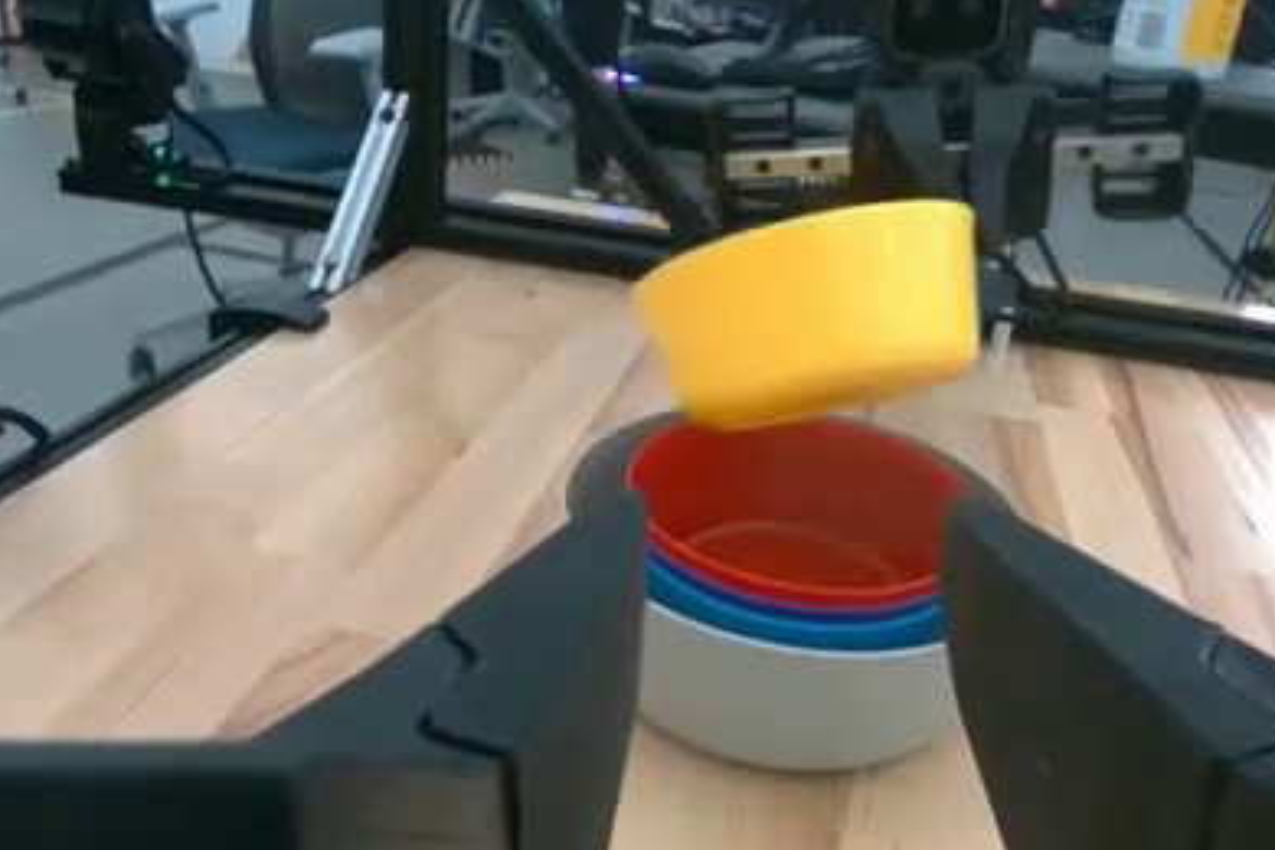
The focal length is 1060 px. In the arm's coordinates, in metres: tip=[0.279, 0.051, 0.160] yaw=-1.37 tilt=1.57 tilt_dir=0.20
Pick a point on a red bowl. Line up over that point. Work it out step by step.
Red bowl: at (789, 508)
Going straight down, the gripper lands: below the image
Gap right in the image ≈ 0.033 m
Gap up in the image ≈ 0.253 m
Image right, in the arm's axes = (cos(yaw), sin(yaw)) = (cos(-1.37), sin(-1.37)) = (0.199, -0.980)
Image up, in the arm's axes = (-sin(yaw), cos(yaw)) = (0.980, 0.199)
Move = gap right × image right + gap up × image up = 0.033 × (0.199, -0.980) + 0.253 × (0.980, 0.199) = (0.255, 0.018) m
New position = tip + move = (0.279, 0.051) + (0.255, 0.018) = (0.534, 0.069) m
Distance to move = √(0.255² + 0.018²) = 0.256 m
Lined up before moving (within 0.02 m)? 0.256 ≥ 0.02, so no
